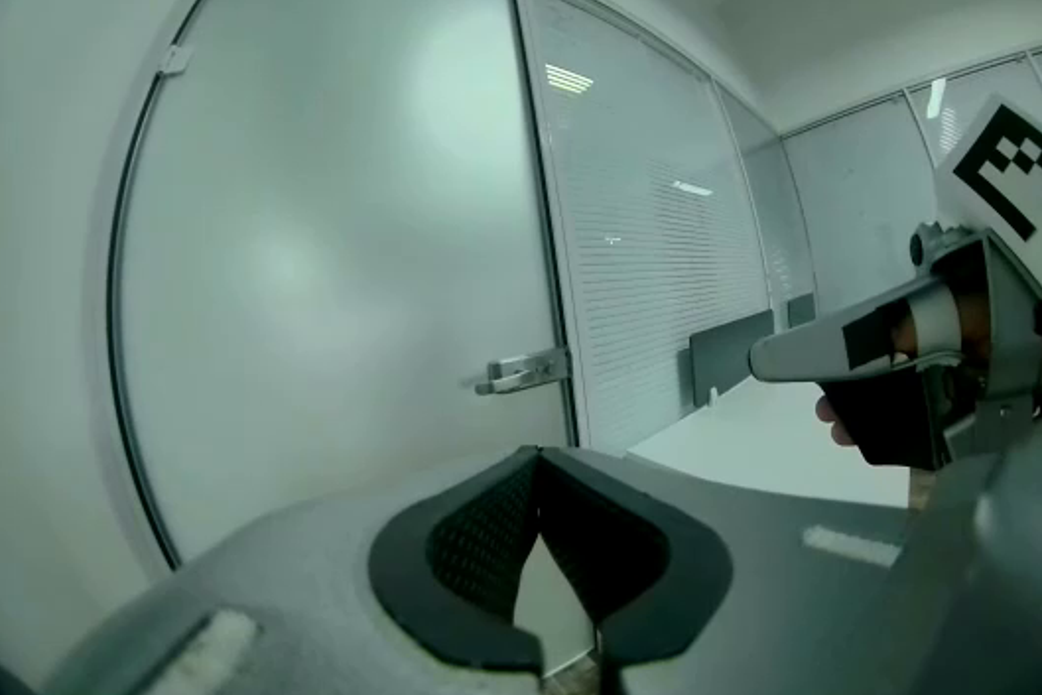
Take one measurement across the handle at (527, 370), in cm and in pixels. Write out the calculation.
Real size ≈ 20.2 cm
Edge pixels: (472, 383), (568, 362)
Size in pixels = sqrt((568 - 472)^2 + (383 - 362)^2) = 98 px
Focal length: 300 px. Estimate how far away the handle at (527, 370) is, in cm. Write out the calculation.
Depth = focal length * real size / size in pixels = 300 * 20.2 / 98 = 61.8 cm
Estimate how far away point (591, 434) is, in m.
0.621
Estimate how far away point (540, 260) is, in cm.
63.5
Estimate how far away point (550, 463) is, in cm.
9.6
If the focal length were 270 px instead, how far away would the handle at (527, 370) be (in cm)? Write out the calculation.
Depth = focal length * real size / size in pixels = 270 * 20.2 / 98 = 55.7 cm
